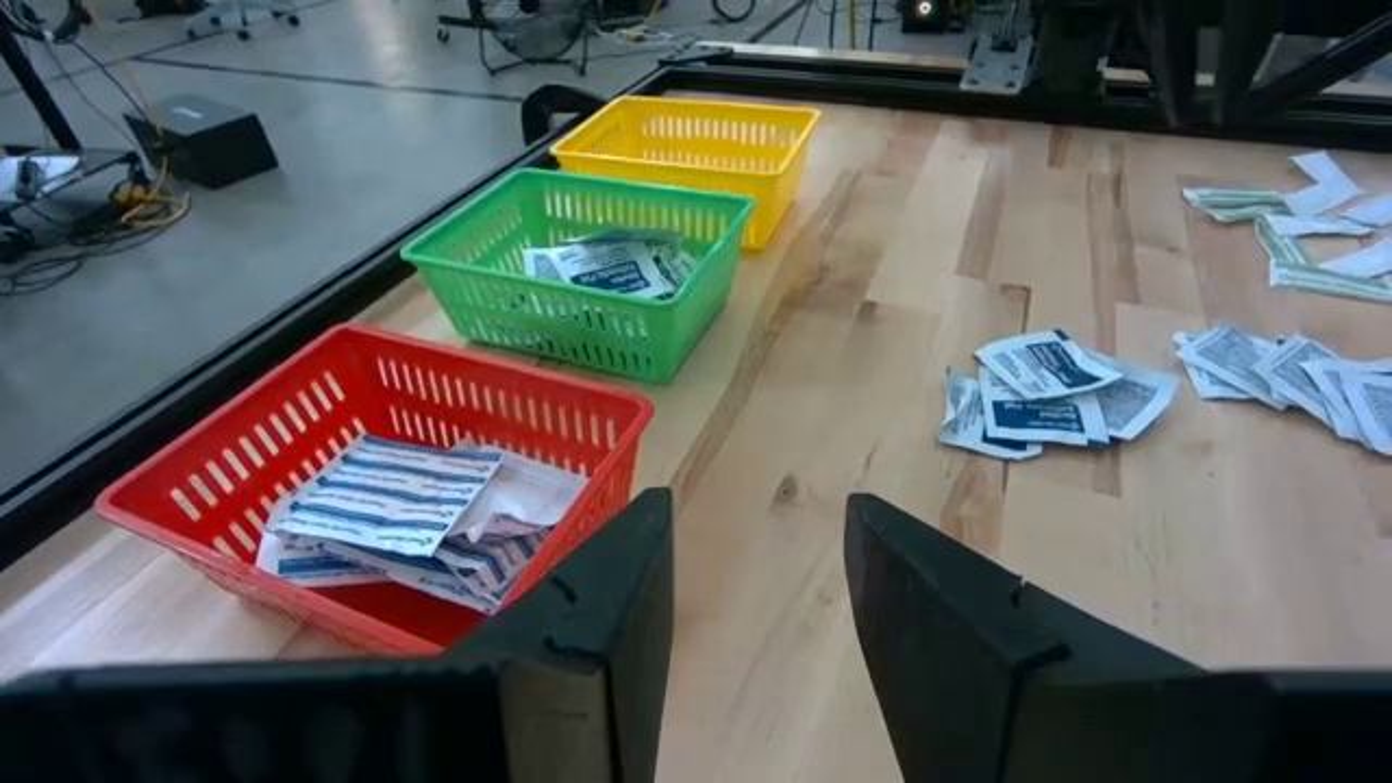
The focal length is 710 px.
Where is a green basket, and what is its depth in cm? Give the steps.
Position in the image: (625, 336)
Edges: (411, 241), (727, 294)
Size in the image = sqrt((727 - 411)**2 + (294 - 241)**2) = 320 px
True size ~ 16.2 cm
Distance = focal length * true size / size in the image = 710 * 16.2 / 320 = 35.9 cm
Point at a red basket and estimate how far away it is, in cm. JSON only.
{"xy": [383, 383], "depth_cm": 30.2}
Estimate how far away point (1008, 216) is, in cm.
47.1
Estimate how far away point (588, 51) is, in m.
3.66
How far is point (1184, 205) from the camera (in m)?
0.47
